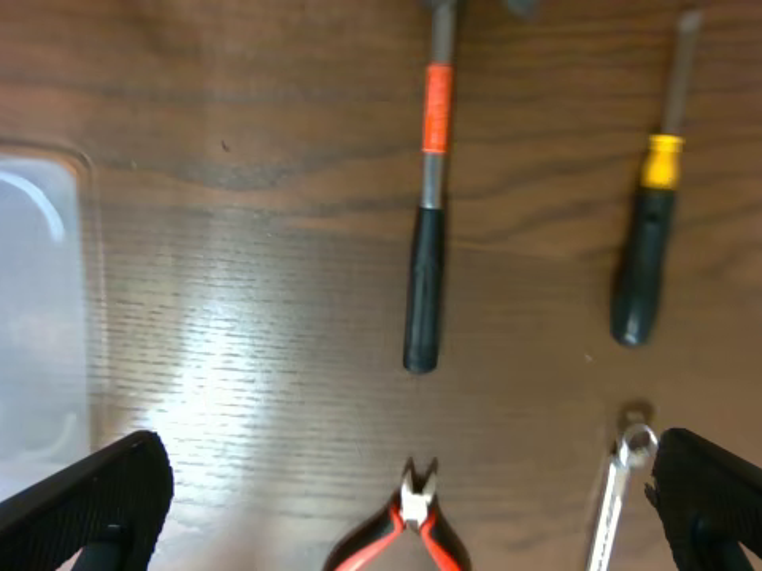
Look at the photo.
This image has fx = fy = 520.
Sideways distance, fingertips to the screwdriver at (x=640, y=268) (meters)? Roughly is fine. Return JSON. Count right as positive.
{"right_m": 0.11}
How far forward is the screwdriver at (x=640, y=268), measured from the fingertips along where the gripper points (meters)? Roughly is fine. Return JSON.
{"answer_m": 0.15}
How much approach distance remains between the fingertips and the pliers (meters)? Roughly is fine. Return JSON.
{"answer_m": 0.13}
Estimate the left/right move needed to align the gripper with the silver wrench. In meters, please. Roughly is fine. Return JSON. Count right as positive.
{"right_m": 0.13}
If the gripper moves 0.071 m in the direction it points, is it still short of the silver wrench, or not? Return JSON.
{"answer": true}
